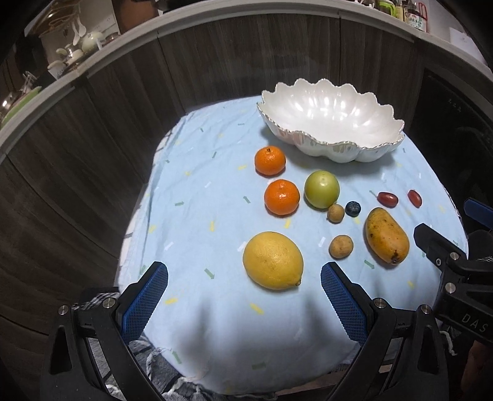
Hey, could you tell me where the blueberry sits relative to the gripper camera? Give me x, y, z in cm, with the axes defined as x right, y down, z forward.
(14.4, -0.2, 21.9)
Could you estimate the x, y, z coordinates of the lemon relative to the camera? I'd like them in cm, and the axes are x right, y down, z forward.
(2.6, 4.3, 16.1)
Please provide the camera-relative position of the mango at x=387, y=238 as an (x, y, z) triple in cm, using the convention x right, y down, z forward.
(16.0, 3.2, 16.5)
